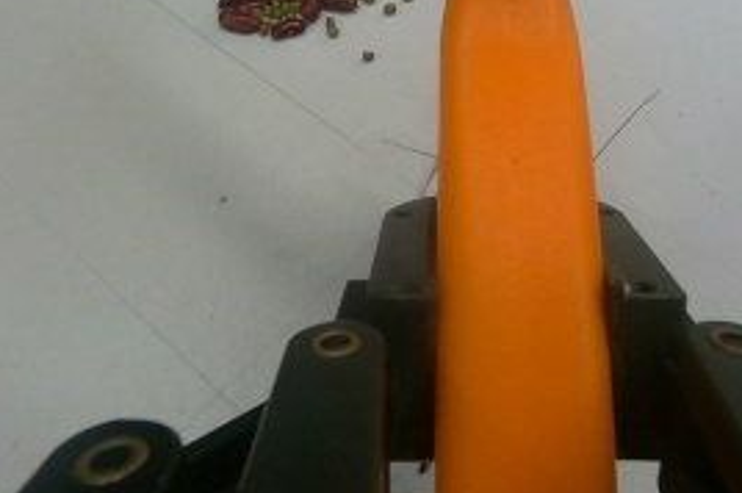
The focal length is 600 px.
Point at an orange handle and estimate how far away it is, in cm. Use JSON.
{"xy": [524, 455], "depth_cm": 7.2}
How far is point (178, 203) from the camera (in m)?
0.21
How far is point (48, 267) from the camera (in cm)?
19.2
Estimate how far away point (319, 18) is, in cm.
25.7
